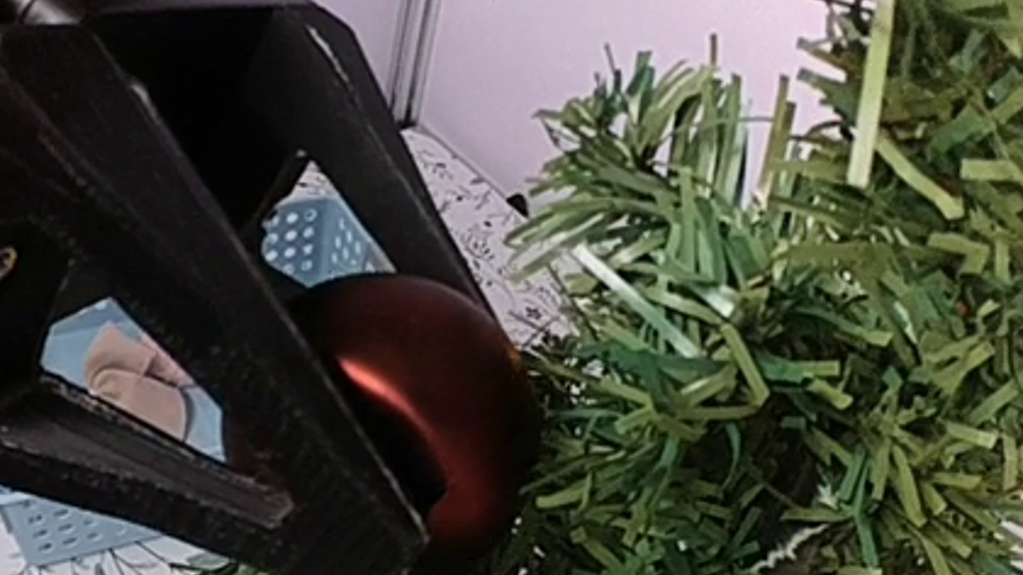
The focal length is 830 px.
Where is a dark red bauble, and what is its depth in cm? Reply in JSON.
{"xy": [429, 371], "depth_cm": 10.7}
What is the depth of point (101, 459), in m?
0.104
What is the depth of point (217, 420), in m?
0.550
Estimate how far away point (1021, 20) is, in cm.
6.2
